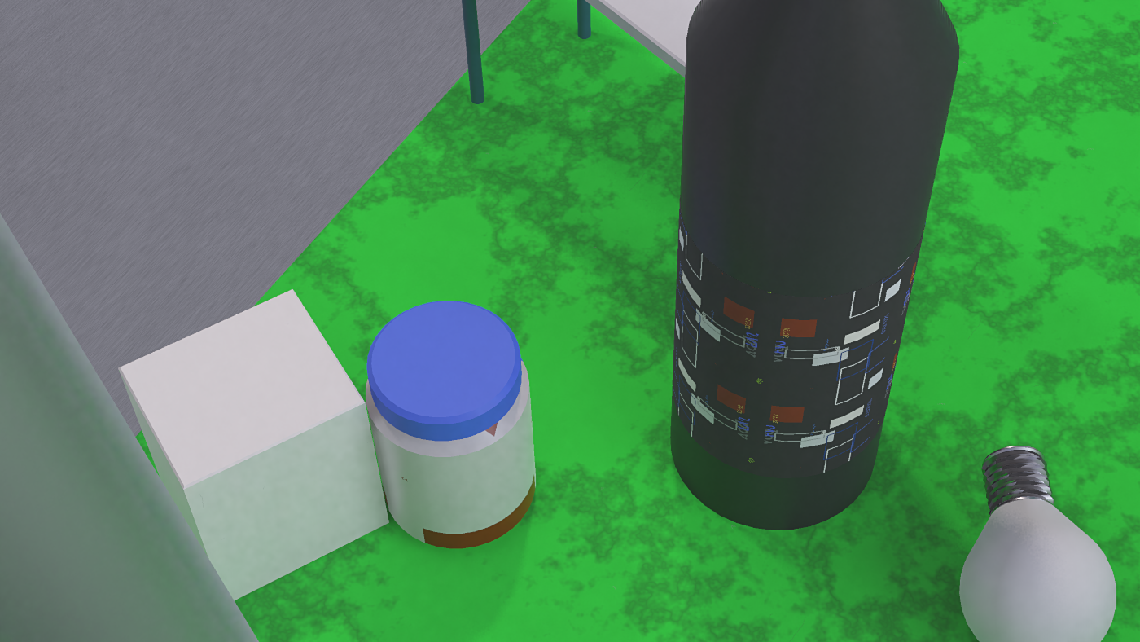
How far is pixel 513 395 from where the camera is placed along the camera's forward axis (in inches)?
26.20

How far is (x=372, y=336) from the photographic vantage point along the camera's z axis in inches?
31.22

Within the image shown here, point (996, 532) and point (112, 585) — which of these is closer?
point (112, 585)

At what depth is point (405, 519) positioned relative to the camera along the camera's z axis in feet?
2.34

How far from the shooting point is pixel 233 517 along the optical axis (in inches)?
26.38

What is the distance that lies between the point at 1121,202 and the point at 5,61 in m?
1.47

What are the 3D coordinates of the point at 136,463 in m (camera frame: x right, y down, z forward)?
(-0.084, 0.028, 0.341)

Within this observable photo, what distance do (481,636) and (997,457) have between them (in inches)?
8.61

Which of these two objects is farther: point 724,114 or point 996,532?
point 996,532

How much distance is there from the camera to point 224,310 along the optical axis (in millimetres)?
1748

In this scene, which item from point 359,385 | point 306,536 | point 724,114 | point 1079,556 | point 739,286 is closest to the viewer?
point 724,114

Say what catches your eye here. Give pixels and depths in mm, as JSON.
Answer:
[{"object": "bulb", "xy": [1032, 562], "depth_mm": 650}]

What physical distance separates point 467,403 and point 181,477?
0.11 m

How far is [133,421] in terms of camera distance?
1.67 meters

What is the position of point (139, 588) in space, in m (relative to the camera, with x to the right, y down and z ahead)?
(-0.084, 0.052, 0.341)

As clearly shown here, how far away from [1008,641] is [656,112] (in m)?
0.34

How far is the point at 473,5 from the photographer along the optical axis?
83.0 cm

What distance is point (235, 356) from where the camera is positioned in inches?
26.65
